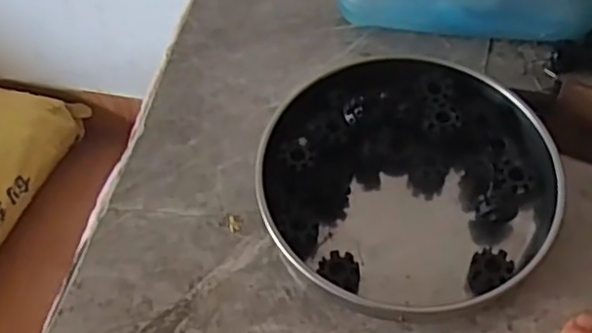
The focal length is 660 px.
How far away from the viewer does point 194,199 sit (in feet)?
1.099

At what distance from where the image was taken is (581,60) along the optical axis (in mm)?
359

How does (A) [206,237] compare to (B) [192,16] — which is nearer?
(A) [206,237]

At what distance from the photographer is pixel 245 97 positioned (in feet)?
1.211

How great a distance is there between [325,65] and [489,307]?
0.165 m

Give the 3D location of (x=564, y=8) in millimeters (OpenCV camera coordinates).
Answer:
(152, -90, 364)

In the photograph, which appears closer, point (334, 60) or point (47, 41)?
point (334, 60)

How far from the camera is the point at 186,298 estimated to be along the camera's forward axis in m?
0.306

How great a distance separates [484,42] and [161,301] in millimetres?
234

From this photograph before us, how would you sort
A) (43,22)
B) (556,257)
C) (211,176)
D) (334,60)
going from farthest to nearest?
(43,22), (334,60), (211,176), (556,257)

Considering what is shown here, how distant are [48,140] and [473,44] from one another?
98.8 centimetres

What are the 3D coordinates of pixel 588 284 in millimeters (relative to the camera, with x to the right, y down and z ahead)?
(136, 55, 302)

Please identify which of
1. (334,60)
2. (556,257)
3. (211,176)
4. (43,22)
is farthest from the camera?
(43,22)

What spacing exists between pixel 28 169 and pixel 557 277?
3.501 feet

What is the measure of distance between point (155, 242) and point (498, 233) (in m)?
0.166

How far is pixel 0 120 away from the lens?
1197mm

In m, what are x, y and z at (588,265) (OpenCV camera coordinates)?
(0.139, 0.047, 0.307)

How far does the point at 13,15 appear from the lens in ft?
3.741

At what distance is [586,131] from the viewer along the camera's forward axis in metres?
0.335

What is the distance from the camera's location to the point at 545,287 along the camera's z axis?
0.991 ft

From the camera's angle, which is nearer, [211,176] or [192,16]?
[211,176]

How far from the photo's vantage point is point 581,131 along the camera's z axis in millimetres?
335

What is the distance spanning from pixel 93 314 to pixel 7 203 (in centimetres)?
94.2
